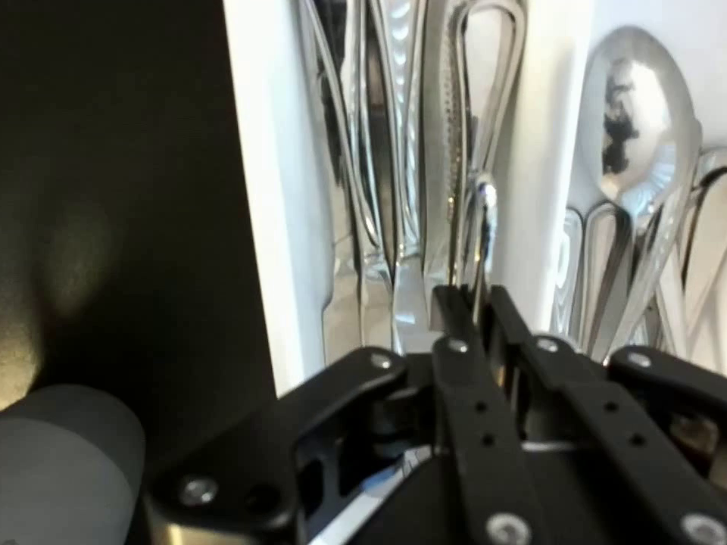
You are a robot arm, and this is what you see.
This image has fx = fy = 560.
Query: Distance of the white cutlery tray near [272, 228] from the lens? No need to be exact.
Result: 18 cm
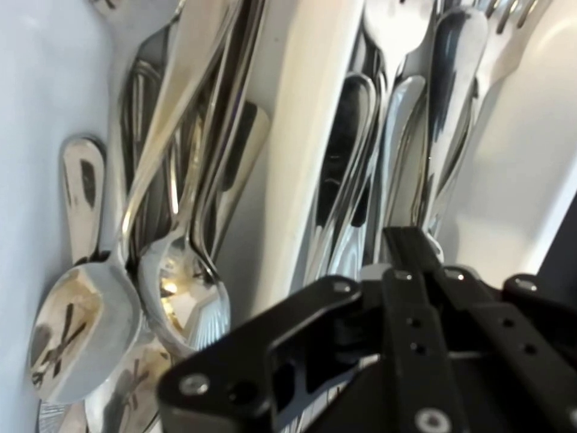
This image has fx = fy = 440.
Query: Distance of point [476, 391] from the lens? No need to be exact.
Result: 8 cm
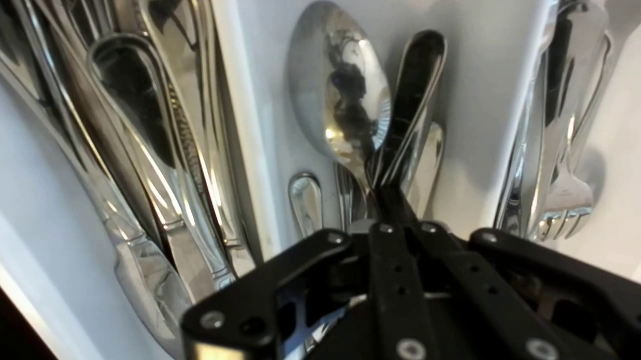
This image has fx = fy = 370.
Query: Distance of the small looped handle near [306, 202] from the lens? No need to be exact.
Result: 17 cm
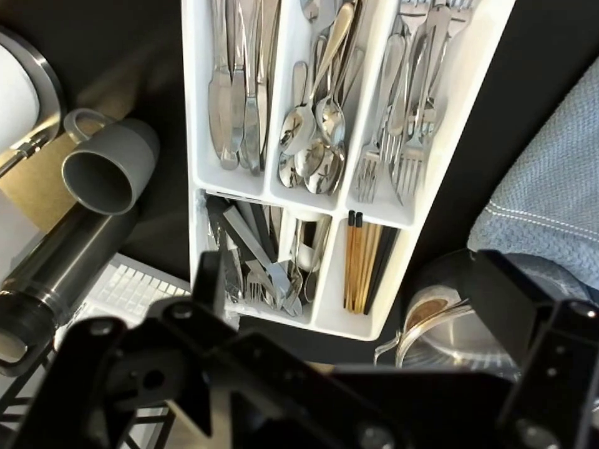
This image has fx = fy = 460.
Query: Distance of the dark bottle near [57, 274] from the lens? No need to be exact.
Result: 54 cm
